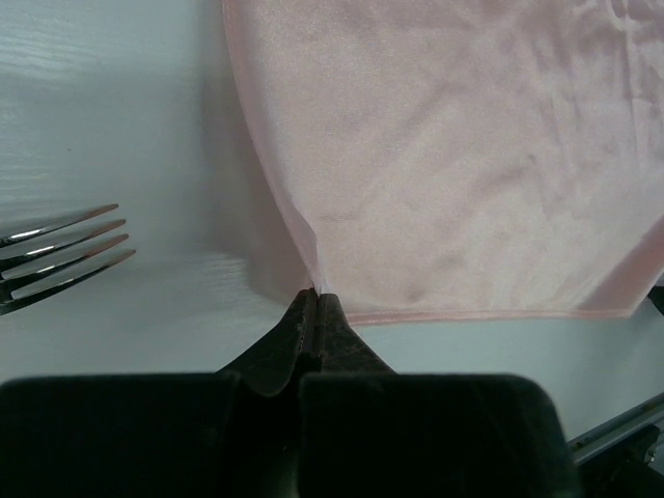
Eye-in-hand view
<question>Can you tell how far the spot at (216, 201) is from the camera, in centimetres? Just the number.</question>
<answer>16.8</answer>
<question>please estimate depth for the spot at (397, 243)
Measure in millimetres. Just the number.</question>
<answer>221</answer>
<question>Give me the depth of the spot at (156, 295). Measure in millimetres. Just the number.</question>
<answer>167</answer>
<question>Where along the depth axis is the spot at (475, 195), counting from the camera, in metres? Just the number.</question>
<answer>0.241</answer>
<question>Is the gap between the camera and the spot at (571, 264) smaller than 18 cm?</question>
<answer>nope</answer>
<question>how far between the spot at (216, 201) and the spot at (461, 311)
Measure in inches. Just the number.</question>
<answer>6.9</answer>
